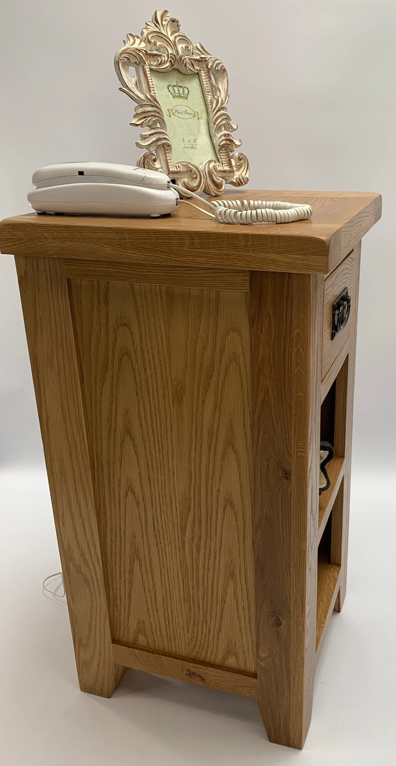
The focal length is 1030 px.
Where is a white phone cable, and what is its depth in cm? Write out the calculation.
Position in the image: (250, 210)
Endpoints: (180, 201), (310, 216)
Size in pixels = sqrt((310 - 180)^2 + (216 - 201)^2) = 131 px
True size ≈ 16.7 cm
Distance = focal length * true size / size in pixels = 1030 * 16.7 / 131 = 131.3 cm
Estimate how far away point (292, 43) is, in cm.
190.8
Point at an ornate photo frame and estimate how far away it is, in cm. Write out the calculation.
Position in the image: (203, 109)
Endpoints: (146, 23), (218, 193)
Size in pixels = sqrt((218 - 146)^2 + (193 - 23)^2) = 185 px
True size ≈ 28.5 cm
Distance = focal length * true size / size in pixels = 1030 * 28.5 / 185 = 158.7 cm
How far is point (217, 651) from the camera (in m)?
1.515
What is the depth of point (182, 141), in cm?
159.2
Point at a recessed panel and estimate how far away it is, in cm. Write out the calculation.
Position in the image: (170, 463)
Endpoints: (148, 285), (194, 659)
Size in pixels = sqrt((194 - 148)^2 + (659 - 285)^2) = 377 px
True size ≈ 52.1 cm
Distance = focal length * true size / size in pixels = 1030 * 52.1 / 377 = 142.3 cm
